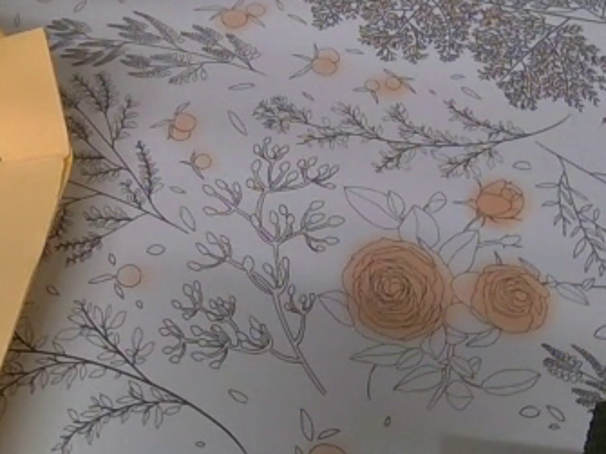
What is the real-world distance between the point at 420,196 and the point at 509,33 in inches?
3.82

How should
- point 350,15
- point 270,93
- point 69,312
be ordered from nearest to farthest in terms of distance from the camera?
point 69,312, point 270,93, point 350,15

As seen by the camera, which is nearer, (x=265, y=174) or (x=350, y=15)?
(x=265, y=174)

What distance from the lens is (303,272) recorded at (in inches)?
10.34

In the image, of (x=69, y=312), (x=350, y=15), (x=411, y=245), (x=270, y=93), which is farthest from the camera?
(x=350, y=15)

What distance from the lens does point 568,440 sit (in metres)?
0.243

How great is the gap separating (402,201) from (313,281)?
48 millimetres

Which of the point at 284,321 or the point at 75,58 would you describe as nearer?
the point at 284,321

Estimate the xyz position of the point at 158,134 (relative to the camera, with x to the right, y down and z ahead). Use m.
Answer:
(-0.059, -0.038, 0.284)

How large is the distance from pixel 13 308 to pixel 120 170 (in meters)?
0.073

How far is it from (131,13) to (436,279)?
0.178 m

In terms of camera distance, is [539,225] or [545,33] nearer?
[539,225]

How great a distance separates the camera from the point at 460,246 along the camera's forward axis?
27.2 cm

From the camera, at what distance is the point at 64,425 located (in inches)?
9.18

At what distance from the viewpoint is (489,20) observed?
322 mm

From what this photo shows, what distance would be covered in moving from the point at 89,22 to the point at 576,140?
21.6 cm

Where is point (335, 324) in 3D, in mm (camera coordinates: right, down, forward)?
(11, 34, 255)

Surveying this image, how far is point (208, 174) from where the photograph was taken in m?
0.278

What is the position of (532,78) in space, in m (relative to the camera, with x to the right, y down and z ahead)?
(0.099, -0.065, 0.309)

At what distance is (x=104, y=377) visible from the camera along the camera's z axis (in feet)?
0.790

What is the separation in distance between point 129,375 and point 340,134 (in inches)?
4.93

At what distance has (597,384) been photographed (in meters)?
0.252

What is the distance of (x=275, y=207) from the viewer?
274mm
